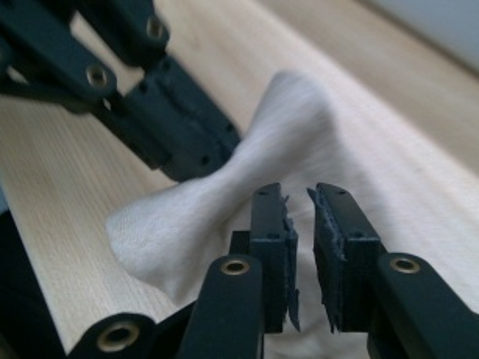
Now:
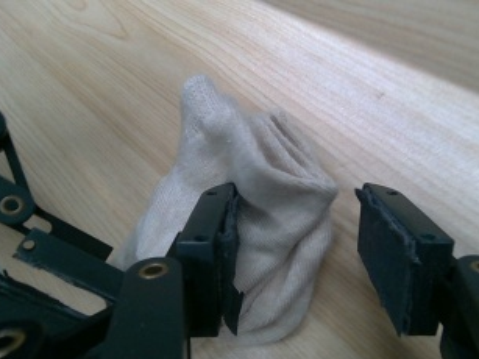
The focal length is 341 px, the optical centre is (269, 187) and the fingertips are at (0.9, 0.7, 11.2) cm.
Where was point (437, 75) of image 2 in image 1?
[469, 167]
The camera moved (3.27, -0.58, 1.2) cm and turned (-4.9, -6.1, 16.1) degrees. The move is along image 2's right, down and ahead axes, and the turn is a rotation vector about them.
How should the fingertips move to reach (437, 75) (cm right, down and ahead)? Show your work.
Same point in image 1: (469, 167)
Lens distortion: small
With the camera's turn undone = (469, 167) rotated by (4.9, 6.1, -16.1) degrees = (505, 70)
Disparity in x = 505 - 437 = 68 px
Pixels from centre = 505 - 269 = 236 px
Depth = (focal length · move right - pixels from centre · move ahead) / disparity = (341 · 3.27 - 236 · 1.2) / 68 = (1115.07 - 283.2) / 68 = 831.87 / 68 = 12.2 cm
Right of the camera = (x - centre x) · depth / focal length = (437 - 269) · 12.2 / 341 = 6.0 cm
Down from the camera = (y - centre y) · depth / focal length = (75 - 187) · 12.2 / 341 = -4.0 cm
Offset = (right, down, depth) - fingertips = (6.0, -4.0, 12.2) - (0.9, 0.7, 11.2) = (5.1, -4.7, 1.0) cm
Between the fingers? no
